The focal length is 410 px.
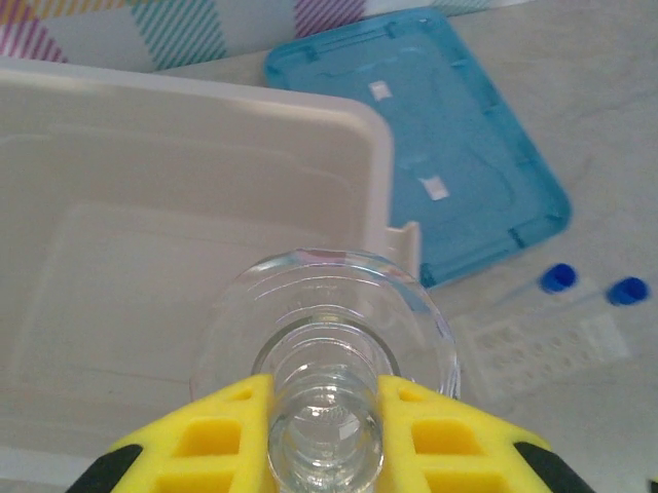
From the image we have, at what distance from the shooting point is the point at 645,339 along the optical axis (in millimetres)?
386

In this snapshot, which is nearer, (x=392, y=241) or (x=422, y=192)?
(x=392, y=241)

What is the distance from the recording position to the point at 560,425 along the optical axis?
0.36 m

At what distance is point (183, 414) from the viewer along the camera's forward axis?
0.234 ft

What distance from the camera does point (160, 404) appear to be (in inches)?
13.85

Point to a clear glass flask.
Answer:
(324, 329)

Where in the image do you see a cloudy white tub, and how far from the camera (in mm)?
[206,92], 261 mm

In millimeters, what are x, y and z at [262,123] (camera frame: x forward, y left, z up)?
(274, 41, 85)

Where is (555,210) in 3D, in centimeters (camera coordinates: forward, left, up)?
(42.6, -24.7, 4.0)

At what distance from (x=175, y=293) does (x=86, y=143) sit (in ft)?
0.50

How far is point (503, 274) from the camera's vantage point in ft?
1.33

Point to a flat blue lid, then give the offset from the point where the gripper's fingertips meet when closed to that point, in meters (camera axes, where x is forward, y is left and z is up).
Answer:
(432, 134), offset (0.361, -0.122, 0.164)

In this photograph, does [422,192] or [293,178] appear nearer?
[293,178]

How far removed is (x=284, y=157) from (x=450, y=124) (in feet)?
0.80

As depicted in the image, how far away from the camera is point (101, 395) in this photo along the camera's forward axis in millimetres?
353

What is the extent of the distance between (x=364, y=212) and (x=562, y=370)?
0.902 feet

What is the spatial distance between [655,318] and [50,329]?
0.58m

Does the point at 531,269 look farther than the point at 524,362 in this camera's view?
Yes

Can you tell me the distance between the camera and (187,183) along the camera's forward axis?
0.36 m

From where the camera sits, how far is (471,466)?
0.186 feet
